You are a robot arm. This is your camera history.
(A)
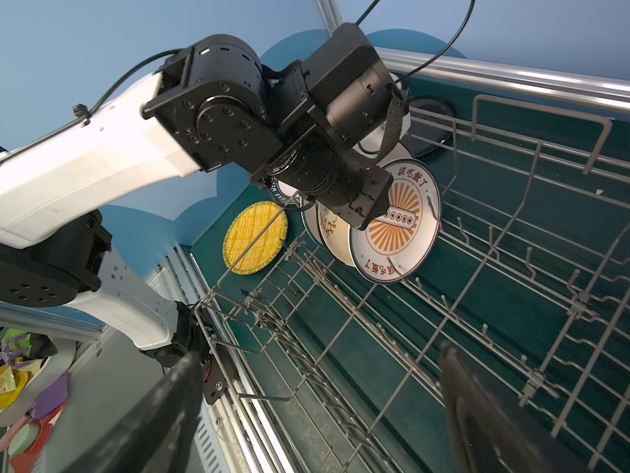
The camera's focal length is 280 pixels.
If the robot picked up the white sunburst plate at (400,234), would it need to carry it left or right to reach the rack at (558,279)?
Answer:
right
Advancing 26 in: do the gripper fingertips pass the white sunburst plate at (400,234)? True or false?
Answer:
true
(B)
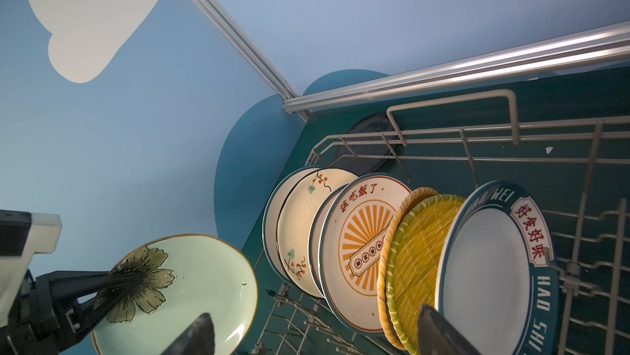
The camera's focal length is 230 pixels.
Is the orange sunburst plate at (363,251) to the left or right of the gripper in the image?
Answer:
right
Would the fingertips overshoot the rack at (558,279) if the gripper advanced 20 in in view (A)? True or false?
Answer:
true
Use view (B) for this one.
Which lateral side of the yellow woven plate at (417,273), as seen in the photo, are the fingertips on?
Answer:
left
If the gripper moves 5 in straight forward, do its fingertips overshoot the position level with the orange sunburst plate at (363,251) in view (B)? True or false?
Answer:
false
